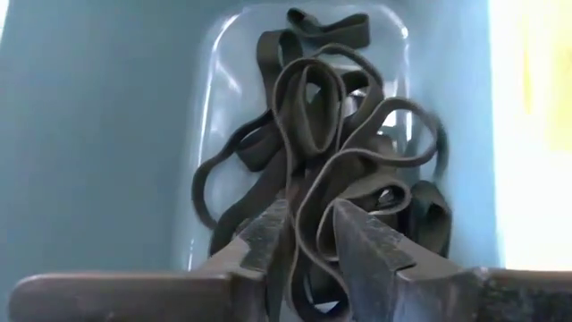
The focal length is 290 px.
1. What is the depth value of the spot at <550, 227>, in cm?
Looks like 17.0 cm.
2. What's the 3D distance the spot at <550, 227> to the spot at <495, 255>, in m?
Straight line: 0.101 m.
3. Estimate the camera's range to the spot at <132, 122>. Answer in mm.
Its depth is about 159 mm.
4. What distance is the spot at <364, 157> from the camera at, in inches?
It's roughly 5.6 in from the lens.
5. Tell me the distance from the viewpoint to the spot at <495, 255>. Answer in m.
Around 0.106 m.
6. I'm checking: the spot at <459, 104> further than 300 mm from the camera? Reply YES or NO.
NO
